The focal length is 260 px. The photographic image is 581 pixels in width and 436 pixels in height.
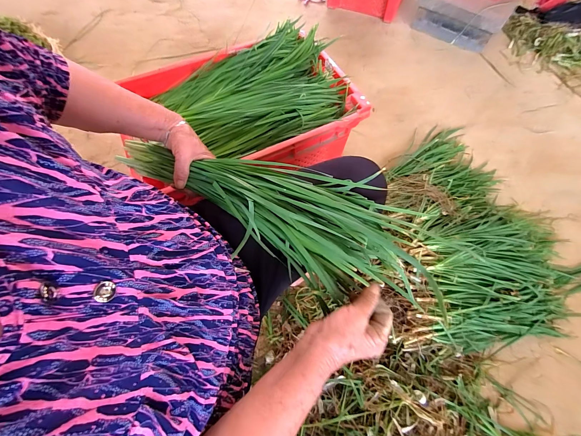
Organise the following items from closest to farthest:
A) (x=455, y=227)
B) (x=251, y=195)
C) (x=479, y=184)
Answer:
(x=251, y=195)
(x=455, y=227)
(x=479, y=184)

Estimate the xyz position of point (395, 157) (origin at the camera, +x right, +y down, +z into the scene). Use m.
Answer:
(0.411, -0.236, 1.019)

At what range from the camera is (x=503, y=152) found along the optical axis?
3.484 feet

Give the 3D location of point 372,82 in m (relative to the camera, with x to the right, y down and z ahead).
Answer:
(0.394, -0.650, 1.255)

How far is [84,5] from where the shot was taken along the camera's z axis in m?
1.57

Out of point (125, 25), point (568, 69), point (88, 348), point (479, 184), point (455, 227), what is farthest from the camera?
point (125, 25)

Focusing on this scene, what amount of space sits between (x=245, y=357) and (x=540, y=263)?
96.1 cm

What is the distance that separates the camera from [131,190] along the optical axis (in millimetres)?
287

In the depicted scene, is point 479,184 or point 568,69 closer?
point 479,184

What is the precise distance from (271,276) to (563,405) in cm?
91.4

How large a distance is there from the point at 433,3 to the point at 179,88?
4.456 ft

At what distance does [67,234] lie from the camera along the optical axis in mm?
191

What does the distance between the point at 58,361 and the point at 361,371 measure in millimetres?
653

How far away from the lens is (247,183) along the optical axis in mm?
399

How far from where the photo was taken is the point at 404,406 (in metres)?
0.61

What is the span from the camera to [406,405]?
610 mm

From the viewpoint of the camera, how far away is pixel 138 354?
19.5 cm

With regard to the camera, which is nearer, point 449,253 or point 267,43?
point 449,253

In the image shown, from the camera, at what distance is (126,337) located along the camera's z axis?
196 mm

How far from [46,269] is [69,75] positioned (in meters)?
0.32

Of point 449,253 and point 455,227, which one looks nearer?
point 449,253

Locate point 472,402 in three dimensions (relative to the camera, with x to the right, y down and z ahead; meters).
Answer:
(0.466, 0.472, 0.670)

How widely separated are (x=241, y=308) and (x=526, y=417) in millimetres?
863
